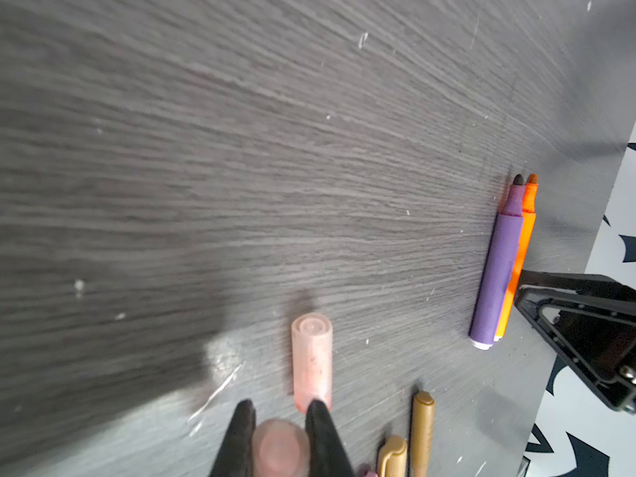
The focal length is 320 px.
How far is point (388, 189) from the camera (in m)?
0.140
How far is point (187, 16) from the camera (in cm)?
7.5
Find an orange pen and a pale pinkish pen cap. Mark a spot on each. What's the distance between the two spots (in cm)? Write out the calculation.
Orange pen: at (528, 199), depth ≈ 21.9 cm
Pale pinkish pen cap: at (312, 327), depth ≈ 11.7 cm
Gap in the image plane ≈ 17.0 cm
Depth gap = 21.9 - 11.7 = 10.2 cm
Distance = √(gap in the image plane² + depth gap²) = √(17.0² + 10.2²) = 19.8 cm
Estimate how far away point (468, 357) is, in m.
0.261
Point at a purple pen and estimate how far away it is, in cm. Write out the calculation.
Location: (510, 219)
Edge pixels: (479, 348), (521, 175)
Span in the image = √((521 - 479)² + (348 - 175)²) = 178 px
Actual span ≈ 12.3 cm
Depth = focal length · actual span / span in the image = 320 · 12.3 / 178 = 22.1 cm
